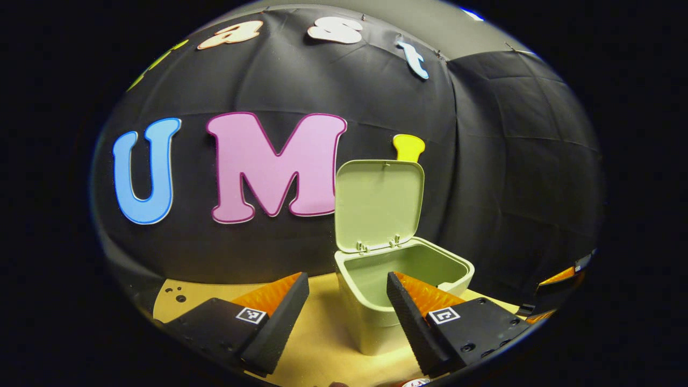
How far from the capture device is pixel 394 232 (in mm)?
334

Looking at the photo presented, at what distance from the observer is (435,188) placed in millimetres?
639

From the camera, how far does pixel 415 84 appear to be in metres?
0.479

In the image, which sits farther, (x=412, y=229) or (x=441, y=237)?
(x=441, y=237)

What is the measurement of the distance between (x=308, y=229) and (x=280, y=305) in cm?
38.6

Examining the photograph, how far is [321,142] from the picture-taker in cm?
39.7

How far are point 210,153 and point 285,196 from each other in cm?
22.2

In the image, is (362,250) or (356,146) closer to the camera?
(362,250)

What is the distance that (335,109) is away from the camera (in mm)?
387

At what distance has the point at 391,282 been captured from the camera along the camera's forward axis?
12.7 centimetres

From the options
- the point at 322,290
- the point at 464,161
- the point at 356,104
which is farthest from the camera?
the point at 464,161

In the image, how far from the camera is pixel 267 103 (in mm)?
311

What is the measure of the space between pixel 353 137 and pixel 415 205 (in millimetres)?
252

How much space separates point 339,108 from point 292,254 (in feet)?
1.580

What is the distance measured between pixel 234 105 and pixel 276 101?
0.336 feet

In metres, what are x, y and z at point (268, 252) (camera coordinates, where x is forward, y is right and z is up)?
(0.436, -0.216, -0.170)

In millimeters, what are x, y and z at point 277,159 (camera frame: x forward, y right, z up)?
(363, -153, 106)

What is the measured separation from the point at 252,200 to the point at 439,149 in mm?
687

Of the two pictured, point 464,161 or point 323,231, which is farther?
point 464,161

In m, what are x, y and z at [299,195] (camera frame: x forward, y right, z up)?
(0.415, -0.110, 0.012)

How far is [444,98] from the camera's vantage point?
566mm

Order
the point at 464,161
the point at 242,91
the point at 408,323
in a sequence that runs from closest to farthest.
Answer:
the point at 408,323 < the point at 242,91 < the point at 464,161

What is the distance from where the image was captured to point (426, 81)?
1.643 feet
